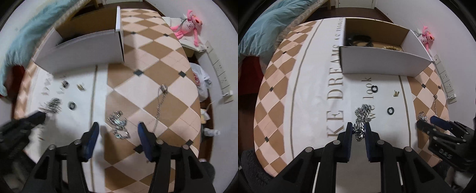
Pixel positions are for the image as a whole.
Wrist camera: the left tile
Need the farther of the surface at (51, 84) and the surface at (157, 149) from the camera.

the surface at (51, 84)

Tell me the distance between the camera and the surface at (190, 138). [meters]

about 0.106 m

In three-dimensional space, how far apart are the surface at (110, 151) and the surface at (157, 149) in meters?

about 0.080 m

Which one is farther, camera-wise: the surface at (108, 23) or the surface at (110, 151)?

the surface at (108, 23)

How far back from the lens is the surface at (64, 48) in meters?

about 0.106 m

